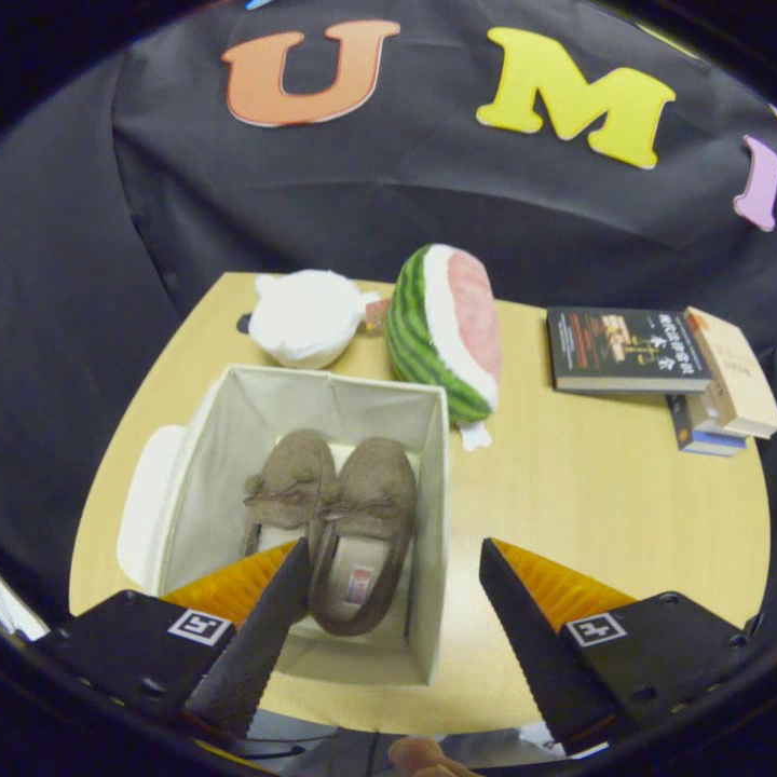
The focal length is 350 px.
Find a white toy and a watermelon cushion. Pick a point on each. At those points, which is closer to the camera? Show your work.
White toy: at (304, 315), depth: about 42.4 cm
Watermelon cushion: at (445, 329), depth: about 38.3 cm
Compare the depths: 38.3 < 42.4
Answer: watermelon cushion
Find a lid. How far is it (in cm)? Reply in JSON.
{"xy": [147, 503], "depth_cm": 32.5}
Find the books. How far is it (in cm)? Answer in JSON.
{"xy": [659, 363], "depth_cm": 43.4}
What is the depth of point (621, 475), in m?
0.415
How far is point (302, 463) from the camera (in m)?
0.342
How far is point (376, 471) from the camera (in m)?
0.338
